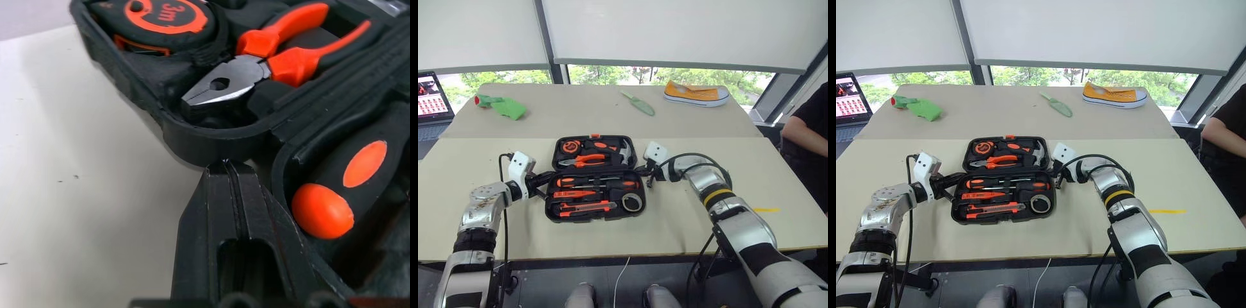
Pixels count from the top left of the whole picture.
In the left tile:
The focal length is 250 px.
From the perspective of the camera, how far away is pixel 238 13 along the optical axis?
0.473ft

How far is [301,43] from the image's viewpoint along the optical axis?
0.457ft

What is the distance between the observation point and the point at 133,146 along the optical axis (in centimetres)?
10.8

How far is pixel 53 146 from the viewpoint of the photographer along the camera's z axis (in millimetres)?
103

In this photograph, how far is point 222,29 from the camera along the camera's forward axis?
0.129 m

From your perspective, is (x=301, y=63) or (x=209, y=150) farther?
(x=301, y=63)

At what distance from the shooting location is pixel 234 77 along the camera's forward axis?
0.359 feet

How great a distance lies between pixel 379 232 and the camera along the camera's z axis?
3.44 inches

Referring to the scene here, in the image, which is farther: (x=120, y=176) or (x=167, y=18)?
(x=167, y=18)

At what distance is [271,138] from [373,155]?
0.123 ft

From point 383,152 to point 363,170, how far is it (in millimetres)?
14

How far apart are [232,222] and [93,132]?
7.7cm

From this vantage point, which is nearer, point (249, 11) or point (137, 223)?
point (137, 223)

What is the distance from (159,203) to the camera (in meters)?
0.095

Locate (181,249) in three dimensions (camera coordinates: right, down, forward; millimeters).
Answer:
(-5, 21, 56)

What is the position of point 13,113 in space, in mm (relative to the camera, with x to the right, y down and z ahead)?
(-84, -18, 110)
